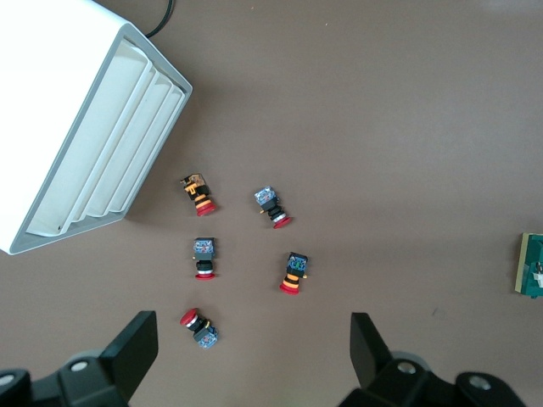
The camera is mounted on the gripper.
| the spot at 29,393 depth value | 10.0 cm |
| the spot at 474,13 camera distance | 60.3 cm |
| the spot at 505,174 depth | 63.8 cm |
